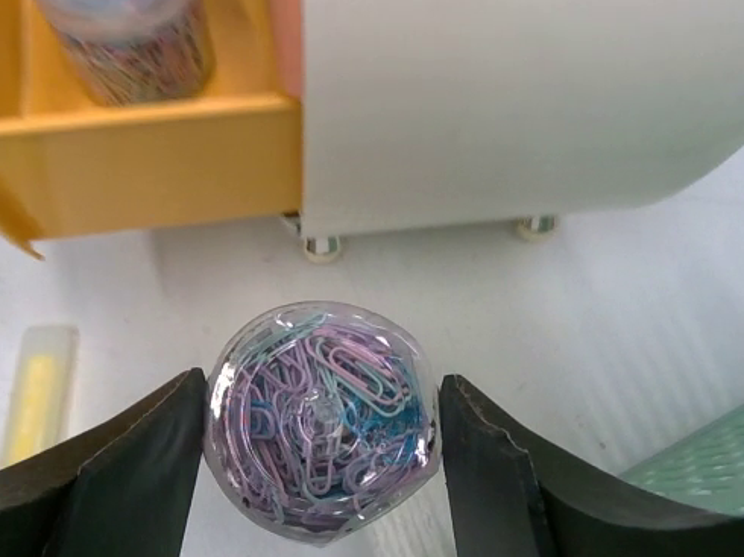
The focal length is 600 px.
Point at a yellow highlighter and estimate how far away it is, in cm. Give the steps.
Pixel: (47, 355)
Edges: (13, 393), (67, 401)
Span in the image = √((67 - 13)² + (401 - 393)²) = 55 px
True span ≈ 2.9 cm
Depth = focal length · true span / span in the image = 600 · 2.9 / 55 = 31.6 cm
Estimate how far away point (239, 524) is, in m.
0.294
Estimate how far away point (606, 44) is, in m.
0.170
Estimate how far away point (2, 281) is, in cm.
32.4
